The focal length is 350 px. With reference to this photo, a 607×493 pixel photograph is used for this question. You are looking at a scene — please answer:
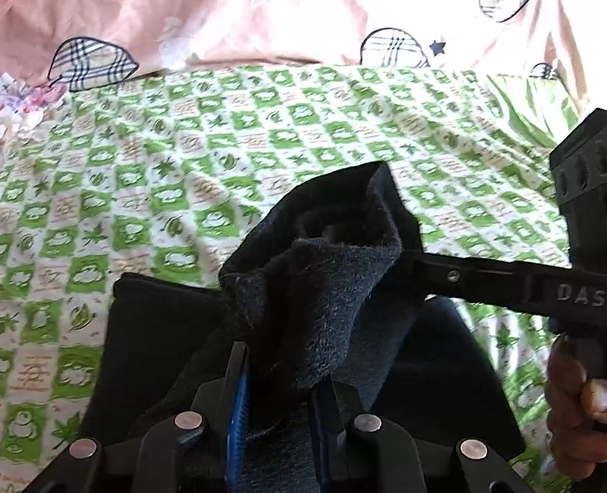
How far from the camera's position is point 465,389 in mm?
190

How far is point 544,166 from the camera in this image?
449 mm

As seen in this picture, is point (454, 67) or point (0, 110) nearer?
point (0, 110)

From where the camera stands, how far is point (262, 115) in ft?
1.517

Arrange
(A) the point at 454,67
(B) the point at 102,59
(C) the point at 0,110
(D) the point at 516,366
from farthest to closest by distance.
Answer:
1. (A) the point at 454,67
2. (B) the point at 102,59
3. (C) the point at 0,110
4. (D) the point at 516,366

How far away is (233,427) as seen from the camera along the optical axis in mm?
79

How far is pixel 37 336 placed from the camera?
0.206m

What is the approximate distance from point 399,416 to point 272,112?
41.5 cm

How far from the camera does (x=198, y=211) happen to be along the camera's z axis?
330mm

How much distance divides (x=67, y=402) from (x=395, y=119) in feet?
1.730

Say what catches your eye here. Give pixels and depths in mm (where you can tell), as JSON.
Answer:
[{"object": "dark pants", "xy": [331, 292]}, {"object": "bed", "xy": [171, 179], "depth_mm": 356}]

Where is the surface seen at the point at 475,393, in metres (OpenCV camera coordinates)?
(0.112, 0.091, 0.191)

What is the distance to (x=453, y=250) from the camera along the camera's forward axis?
31.4cm

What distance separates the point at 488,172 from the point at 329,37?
35.1cm

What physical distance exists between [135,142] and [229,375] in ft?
1.252

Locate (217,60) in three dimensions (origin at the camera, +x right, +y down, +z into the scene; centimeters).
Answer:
(-13.4, -30.5, 50.3)

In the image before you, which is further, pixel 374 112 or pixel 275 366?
pixel 374 112

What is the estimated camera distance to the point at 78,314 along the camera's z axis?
0.227 meters
